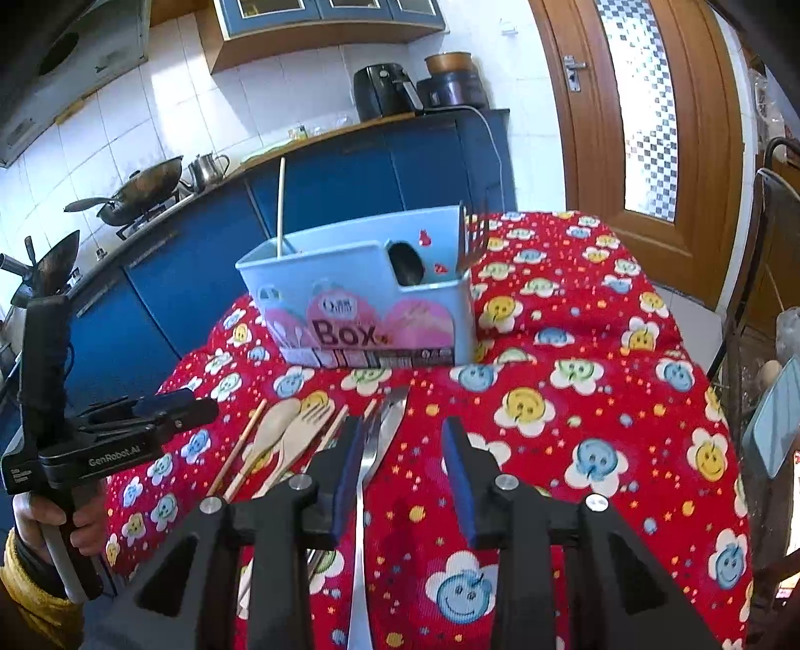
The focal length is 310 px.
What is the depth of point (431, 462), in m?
0.176
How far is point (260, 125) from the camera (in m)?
0.930
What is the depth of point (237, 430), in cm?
23.7
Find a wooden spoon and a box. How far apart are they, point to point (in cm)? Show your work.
Wooden spoon: pixel (284, 411), depth ≈ 23.5 cm
Box: pixel (331, 303), depth ≈ 22.1 cm
Offset across the image ≈ 9.6 cm
Depth offset = 23.5 - 22.1 = 1.4 cm
Straight-line distance = sqrt(offset across the image^2 + depth offset^2) = sqrt(9.6^2 + 1.4^2) = 9.7 cm
